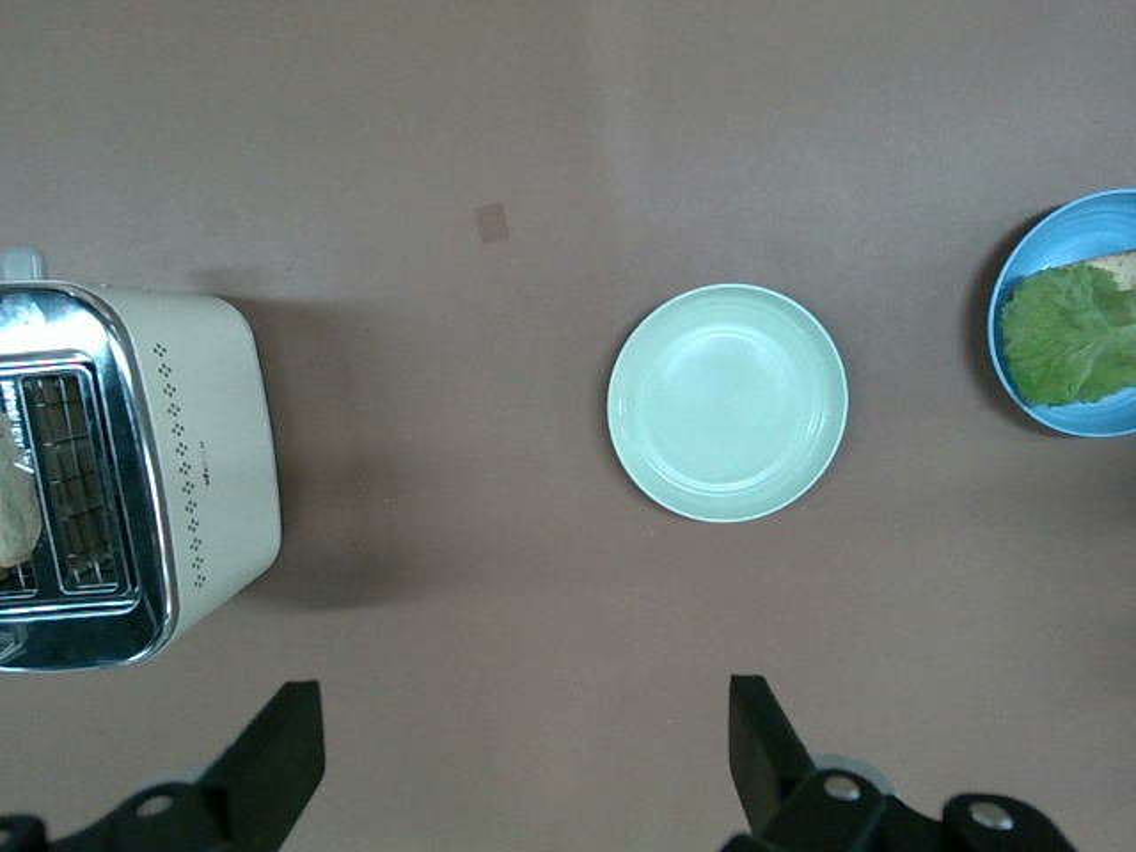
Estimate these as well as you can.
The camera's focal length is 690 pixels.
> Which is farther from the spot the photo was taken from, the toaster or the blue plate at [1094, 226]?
The blue plate.
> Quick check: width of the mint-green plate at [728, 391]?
Roughly 20.0 centimeters.
